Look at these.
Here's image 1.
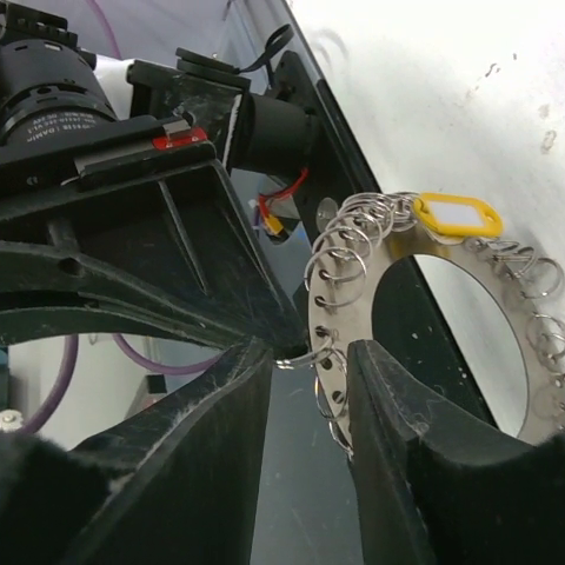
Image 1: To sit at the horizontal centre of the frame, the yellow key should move left.
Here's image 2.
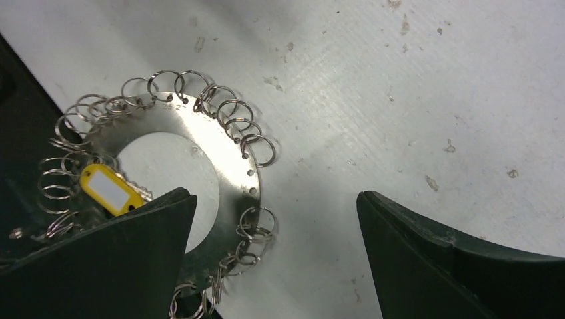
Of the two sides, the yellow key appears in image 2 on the left.
